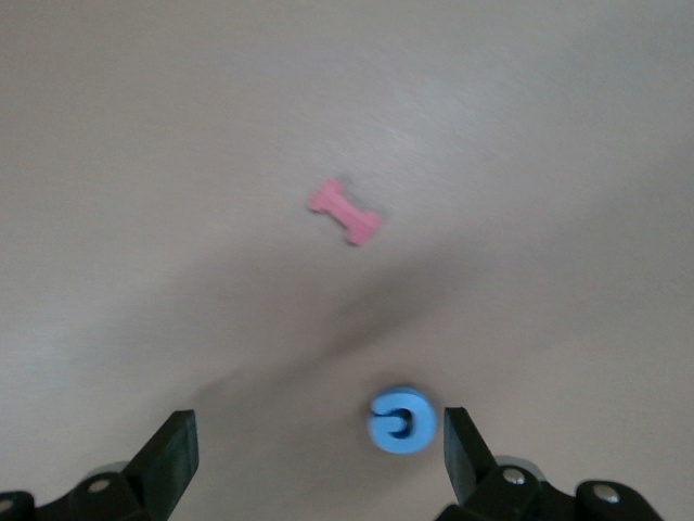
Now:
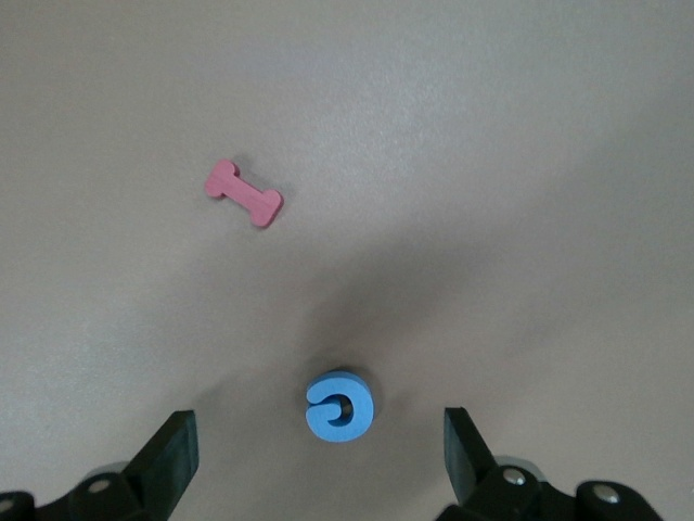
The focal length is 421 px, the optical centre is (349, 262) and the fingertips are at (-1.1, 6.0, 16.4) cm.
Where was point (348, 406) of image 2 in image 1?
[410, 420]
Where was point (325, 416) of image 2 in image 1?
[388, 427]
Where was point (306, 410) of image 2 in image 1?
[368, 420]
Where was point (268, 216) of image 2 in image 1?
[364, 235]
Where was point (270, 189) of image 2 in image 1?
[369, 210]
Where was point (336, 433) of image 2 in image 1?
[397, 445]
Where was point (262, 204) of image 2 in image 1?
[359, 223]
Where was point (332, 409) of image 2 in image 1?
[395, 422]
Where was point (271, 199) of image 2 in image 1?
[368, 219]
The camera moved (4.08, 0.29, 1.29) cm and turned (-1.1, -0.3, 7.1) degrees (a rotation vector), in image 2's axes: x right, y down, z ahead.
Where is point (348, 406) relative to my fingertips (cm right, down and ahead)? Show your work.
Same point in image 1: (410, 420)
Lens distortion: small
With the camera's turn undone = (410, 420) rotated by (1.1, 0.3, -7.1) degrees = (430, 402)
Shift in x = 430 - 348 = 82 px
Pixels from centre = 430 - 349 = 81 px
Depth = (focal length · move right - pixels from centre · move ahead) / shift = (421 · 4.08 - 81 · 1.29) / 82 = (1717.68 - 104.49) / 82 = 1613.19 / 82 = 19.7 cm
Right of the camera = (x - centre x) · depth / focal length = (348 - 349) · 19.7 / 421 = 0.0 cm
Down from the camera = (y - centre y) · depth / focal length = (406 - 262) · 19.7 / 421 = 6.7 cm
Offset = (right, down, depth) - fingertips = (0.0, 6.7, 19.7) - (-1.1, 6.0, 16.4) = (1.1, 0.7, 3.3) cm
Between the fingers? no
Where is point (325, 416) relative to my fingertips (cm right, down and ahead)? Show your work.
Same point in image 1: (388, 427)
Lens distortion: small
With the camera's turn undone = (388, 427) rotated by (1.1, 0.3, -7.1) degrees = (409, 412)
Shift in x = 409 - 325 = 84 px
Pixels from centre = 409 - 349 = 60 px
Depth = (focal length · move right - pixels from centre · move ahead) / shift = (421 · 4.08 - 60 · 1.29) / 84 = (1717.68 - 77.4) / 84 = 1640.28 / 84 = 19.5 cm
Right of the camera = (x - centre x) · depth / focal length = (325 - 349) · 19.5 / 421 = -1.1 cm
Down from the camera = (y - centre y) · depth / focal length = (416 - 262) · 19.5 / 421 = 7.1 cm
Offset = (right, down, depth) - fingertips = (-1.1, 7.1, 19.5) - (-1.1, 6.0, 16.4) = (0.0, 1.1, 3.1) cm
Between the fingers? no
